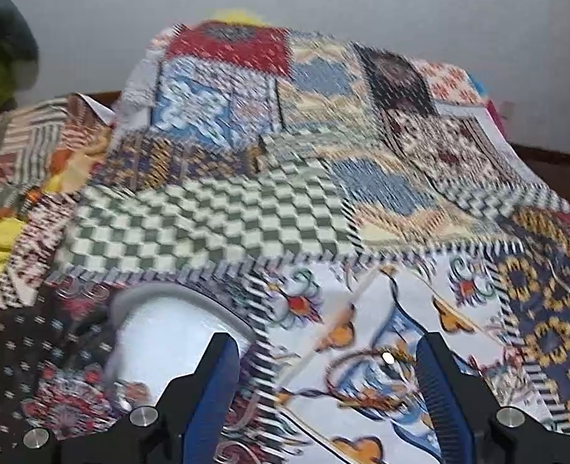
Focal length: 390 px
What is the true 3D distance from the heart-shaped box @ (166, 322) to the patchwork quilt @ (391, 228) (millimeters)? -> approximately 201 mm
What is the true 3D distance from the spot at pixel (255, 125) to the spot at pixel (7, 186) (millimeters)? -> approximately 571 mm
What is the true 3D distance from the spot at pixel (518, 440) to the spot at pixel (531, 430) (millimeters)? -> approximately 5 mm
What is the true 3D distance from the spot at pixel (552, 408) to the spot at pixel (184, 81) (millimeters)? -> approximately 633 mm
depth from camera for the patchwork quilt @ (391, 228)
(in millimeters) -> approximately 329 mm
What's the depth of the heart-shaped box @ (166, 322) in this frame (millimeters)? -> approximately 242 mm
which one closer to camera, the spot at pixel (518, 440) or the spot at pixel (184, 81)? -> the spot at pixel (518, 440)
